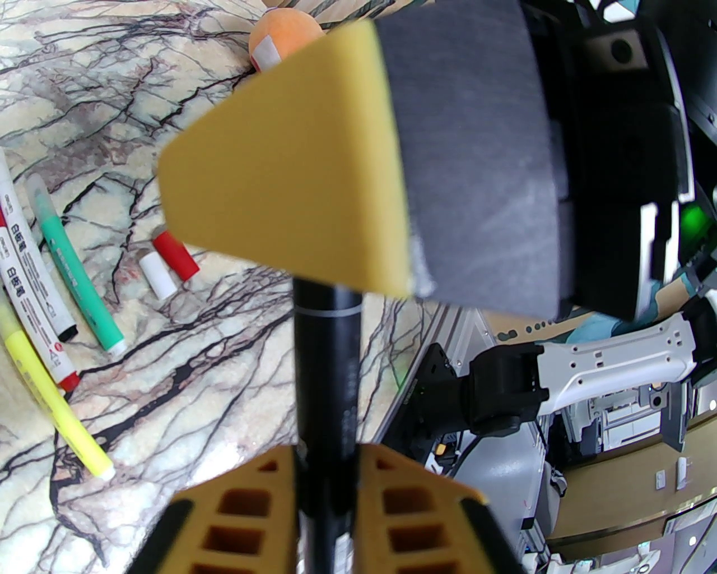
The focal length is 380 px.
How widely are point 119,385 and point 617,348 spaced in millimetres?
415

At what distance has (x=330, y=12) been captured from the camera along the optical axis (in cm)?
52.5

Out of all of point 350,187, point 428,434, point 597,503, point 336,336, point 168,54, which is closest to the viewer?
point 350,187

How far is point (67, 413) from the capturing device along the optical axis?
0.510 feet

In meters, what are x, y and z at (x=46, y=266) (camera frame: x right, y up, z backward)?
(-0.176, 0.006, -0.184)

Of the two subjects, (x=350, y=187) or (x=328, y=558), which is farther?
(x=328, y=558)

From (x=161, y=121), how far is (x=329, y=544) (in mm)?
329

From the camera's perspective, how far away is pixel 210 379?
246 millimetres

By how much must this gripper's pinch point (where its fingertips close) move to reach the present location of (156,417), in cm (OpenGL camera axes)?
(-10.3, -4.4, -11.5)

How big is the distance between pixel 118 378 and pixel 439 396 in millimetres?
309

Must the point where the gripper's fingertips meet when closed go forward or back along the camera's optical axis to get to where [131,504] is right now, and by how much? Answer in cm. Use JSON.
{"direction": "forward", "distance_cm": 7.7}

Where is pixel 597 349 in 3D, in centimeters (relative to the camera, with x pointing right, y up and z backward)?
(26.1, -7.1, -27.9)

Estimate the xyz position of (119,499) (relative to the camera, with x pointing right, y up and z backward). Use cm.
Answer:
(-12.4, -13.4, -16.5)

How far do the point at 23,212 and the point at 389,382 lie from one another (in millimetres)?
370

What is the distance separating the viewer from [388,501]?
0.071 meters

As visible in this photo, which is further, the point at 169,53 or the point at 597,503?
the point at 597,503

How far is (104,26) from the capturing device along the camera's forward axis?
0.856ft

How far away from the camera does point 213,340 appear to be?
259 mm

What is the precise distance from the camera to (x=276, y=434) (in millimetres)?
266

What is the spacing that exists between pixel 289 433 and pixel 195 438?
3.22 inches

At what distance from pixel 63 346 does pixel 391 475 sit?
202 millimetres

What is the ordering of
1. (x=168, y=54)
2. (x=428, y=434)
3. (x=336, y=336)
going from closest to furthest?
1. (x=336, y=336)
2. (x=168, y=54)
3. (x=428, y=434)

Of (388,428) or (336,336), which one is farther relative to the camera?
(388,428)

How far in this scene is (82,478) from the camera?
0.506 feet

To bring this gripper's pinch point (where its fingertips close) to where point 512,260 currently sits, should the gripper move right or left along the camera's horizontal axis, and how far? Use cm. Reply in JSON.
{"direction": "right", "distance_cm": 3.2}

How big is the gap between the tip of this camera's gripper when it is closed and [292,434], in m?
0.203

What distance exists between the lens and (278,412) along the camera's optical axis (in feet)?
0.904
